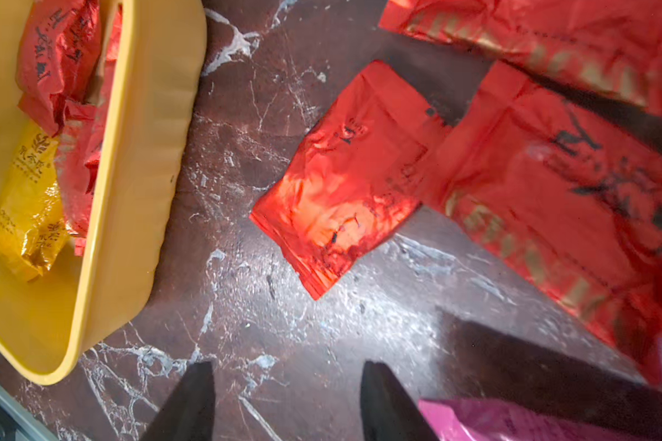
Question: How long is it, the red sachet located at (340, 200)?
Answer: Around 97 mm.

